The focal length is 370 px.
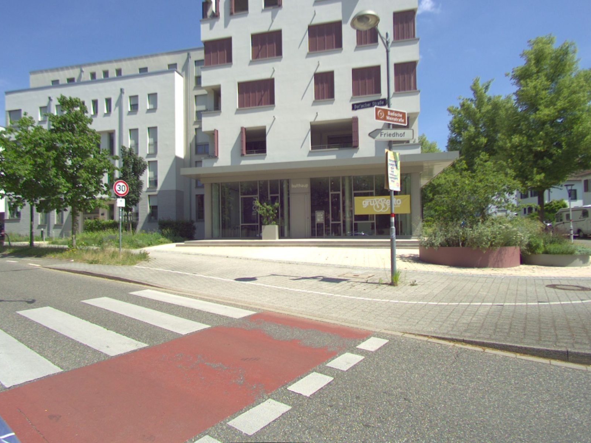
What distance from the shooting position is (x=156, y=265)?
1185 cm

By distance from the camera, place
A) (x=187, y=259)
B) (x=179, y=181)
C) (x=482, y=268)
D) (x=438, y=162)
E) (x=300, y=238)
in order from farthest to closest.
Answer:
(x=179, y=181), (x=300, y=238), (x=438, y=162), (x=187, y=259), (x=482, y=268)

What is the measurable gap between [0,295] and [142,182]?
18.6 metres

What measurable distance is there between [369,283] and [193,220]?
2500cm

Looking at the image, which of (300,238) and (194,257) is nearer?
(194,257)

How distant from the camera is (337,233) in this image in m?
21.4

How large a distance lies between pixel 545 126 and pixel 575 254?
1736 centimetres

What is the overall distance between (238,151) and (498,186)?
1443cm

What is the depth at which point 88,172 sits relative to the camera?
622 inches

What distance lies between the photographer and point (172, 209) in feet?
99.2

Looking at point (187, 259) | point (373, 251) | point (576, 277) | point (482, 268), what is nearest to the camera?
point (576, 277)

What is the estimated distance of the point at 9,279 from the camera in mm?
9214

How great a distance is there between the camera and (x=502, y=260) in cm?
1140

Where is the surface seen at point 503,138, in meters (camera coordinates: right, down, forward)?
(15.70, -6.15, 29.14)

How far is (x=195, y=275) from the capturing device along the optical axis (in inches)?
386

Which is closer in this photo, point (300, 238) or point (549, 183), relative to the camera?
point (300, 238)

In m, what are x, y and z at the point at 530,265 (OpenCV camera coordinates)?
(7.32, 1.32, 12.08)

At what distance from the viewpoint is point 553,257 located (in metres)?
11.9

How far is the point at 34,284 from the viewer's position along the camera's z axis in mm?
8469

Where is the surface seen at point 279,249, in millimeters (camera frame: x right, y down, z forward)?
(-784, 1297, 17884)

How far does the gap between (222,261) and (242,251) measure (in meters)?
3.89

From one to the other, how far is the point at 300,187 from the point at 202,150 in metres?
13.5

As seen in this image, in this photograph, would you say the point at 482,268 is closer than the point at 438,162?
Yes
